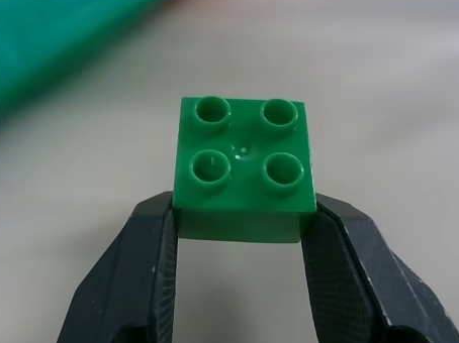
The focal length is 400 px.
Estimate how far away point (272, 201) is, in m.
0.088
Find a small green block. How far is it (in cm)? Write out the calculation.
Location: (241, 160)
Endpoints: (243, 241), (249, 99)
Size in pixels = √((249 - 243)² + (241 - 99)²) = 142 px
Physical size ≈ 3.6 cm
Distance = focal length × physical size / size in pixels = 400 × 3.6 / 142 = 10.1 cm
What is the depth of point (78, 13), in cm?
15.0
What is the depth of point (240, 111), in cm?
10.0
